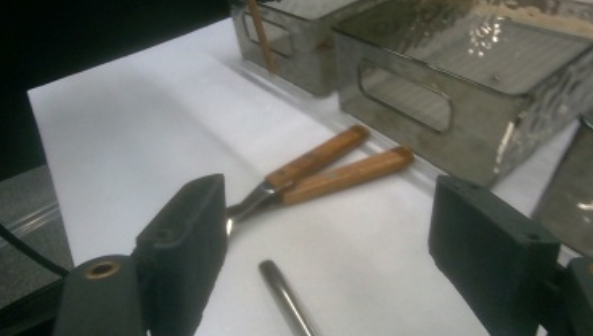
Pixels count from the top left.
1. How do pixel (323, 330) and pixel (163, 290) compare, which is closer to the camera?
pixel (163, 290)
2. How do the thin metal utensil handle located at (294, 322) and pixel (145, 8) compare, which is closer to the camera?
thin metal utensil handle located at (294, 322)
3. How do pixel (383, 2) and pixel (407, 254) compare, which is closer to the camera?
pixel (407, 254)
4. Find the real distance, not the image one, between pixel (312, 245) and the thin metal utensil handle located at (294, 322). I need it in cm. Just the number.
5.0
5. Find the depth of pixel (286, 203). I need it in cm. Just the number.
24.3
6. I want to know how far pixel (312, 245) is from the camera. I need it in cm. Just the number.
22.2
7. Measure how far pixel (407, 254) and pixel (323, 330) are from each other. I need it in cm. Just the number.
6.7
